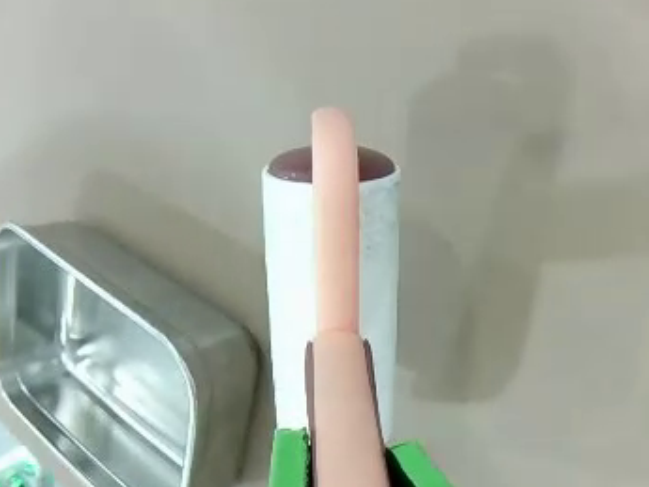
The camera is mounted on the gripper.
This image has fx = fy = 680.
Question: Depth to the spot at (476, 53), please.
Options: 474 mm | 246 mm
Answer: 246 mm

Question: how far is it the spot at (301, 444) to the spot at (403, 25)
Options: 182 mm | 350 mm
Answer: 182 mm

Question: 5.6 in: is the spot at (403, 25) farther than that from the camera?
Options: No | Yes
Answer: Yes

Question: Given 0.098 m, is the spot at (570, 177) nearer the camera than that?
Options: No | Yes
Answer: No

